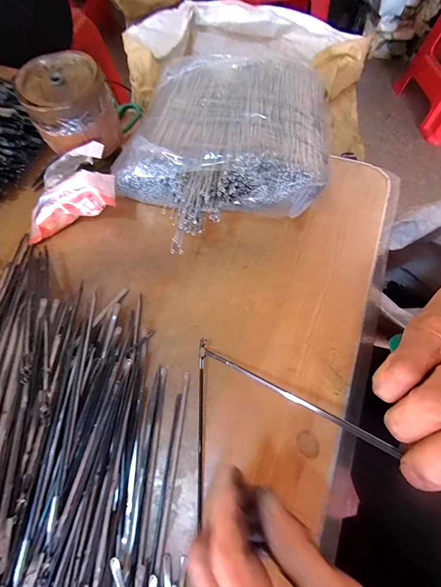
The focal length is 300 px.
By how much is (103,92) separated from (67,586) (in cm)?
42.9

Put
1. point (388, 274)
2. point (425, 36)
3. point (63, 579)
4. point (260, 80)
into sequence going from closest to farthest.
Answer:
point (63, 579) < point (260, 80) < point (388, 274) < point (425, 36)

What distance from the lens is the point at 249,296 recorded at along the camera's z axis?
315 millimetres

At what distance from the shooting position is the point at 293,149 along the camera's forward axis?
29.5 centimetres

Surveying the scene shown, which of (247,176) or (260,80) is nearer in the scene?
(247,176)

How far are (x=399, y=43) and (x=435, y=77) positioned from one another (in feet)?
1.328

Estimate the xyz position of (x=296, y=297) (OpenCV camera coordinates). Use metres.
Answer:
(0.079, 0.004, 0.313)

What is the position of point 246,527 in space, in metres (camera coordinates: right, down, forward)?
(0.013, 0.117, 0.150)

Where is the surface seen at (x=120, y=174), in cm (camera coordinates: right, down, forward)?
(-10.8, -12.8, 32.3)

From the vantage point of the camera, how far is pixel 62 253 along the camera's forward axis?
0.345 metres

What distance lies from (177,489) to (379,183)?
393 millimetres

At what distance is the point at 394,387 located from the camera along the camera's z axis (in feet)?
0.528

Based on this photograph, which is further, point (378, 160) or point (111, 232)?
point (378, 160)

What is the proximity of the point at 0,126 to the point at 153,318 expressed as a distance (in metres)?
0.296

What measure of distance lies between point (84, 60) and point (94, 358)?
0.307 metres

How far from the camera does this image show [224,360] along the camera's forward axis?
0.265 meters

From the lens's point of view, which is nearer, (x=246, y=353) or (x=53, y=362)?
(x=53, y=362)

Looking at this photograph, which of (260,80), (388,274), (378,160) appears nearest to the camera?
(260,80)

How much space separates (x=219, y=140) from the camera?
0.317 metres

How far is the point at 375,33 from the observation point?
1524mm

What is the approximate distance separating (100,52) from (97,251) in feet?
3.182

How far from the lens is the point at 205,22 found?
1.500 ft

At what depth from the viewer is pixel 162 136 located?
32.6cm
